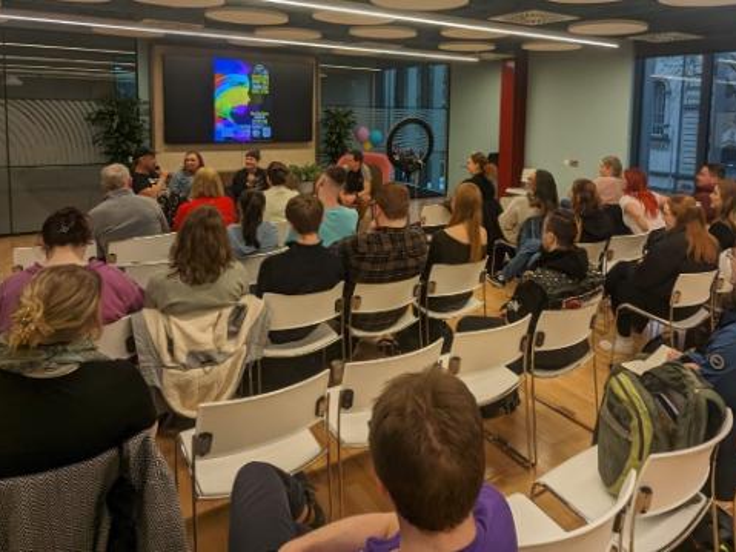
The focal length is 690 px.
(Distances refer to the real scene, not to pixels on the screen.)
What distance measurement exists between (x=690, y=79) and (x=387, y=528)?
29.8 feet

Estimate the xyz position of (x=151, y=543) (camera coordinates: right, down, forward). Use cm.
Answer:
(-58, 72, 192)

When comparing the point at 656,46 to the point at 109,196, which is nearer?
the point at 109,196

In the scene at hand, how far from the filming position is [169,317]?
323cm

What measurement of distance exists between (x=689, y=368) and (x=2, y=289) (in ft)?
9.41

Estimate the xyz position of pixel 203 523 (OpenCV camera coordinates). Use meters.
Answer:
(-0.71, 1.07, 3.06)

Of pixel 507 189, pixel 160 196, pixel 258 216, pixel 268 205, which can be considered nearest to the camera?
pixel 258 216

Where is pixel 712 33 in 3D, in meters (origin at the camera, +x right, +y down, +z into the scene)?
(4.10, -2.90, 7.96)

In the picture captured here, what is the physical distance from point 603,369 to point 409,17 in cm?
383

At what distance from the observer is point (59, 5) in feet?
24.1

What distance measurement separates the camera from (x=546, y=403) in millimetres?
4207

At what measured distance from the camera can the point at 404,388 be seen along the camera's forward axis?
1313 millimetres

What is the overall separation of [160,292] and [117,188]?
7.56ft

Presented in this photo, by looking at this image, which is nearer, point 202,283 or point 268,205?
point 202,283

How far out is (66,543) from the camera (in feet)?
6.10

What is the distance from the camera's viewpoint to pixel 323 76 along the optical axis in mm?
12319

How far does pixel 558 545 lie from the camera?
156 cm

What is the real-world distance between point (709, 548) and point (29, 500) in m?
2.31

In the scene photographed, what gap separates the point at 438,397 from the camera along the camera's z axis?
1293mm

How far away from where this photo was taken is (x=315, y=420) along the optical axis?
266 cm

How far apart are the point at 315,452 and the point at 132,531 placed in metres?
0.82

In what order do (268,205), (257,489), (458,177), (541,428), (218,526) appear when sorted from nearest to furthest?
(257,489)
(218,526)
(541,428)
(268,205)
(458,177)

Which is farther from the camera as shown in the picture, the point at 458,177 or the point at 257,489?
the point at 458,177
